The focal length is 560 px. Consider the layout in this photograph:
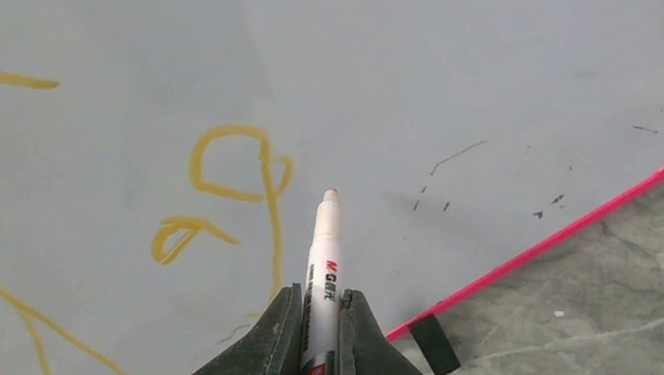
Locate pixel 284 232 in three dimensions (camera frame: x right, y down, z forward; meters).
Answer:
(-0.018, 0.017, 0.215)

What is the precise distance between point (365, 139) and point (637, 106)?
0.378 ft

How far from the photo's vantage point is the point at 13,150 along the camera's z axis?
174mm

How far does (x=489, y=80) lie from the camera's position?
0.667ft

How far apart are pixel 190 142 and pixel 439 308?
140 millimetres

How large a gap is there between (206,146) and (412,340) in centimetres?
14.1

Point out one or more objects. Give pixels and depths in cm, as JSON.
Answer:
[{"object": "white marker", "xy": [324, 260], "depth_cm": 15.2}, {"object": "black clip", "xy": [434, 344], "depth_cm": 25.2}]

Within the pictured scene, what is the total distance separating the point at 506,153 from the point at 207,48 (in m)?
0.121

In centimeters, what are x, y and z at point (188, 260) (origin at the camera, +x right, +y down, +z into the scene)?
(-5.3, 2.7, 20.7)

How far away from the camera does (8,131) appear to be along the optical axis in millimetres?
172

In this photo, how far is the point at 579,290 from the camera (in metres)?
0.263

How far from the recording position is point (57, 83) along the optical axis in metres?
0.169

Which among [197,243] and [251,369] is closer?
[251,369]

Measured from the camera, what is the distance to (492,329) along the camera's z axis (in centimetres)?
26.8

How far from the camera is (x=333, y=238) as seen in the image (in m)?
0.163

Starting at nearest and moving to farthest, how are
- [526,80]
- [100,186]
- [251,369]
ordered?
1. [251,369]
2. [100,186]
3. [526,80]

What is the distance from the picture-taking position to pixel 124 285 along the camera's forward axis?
0.672 feet

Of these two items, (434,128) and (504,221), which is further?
(504,221)
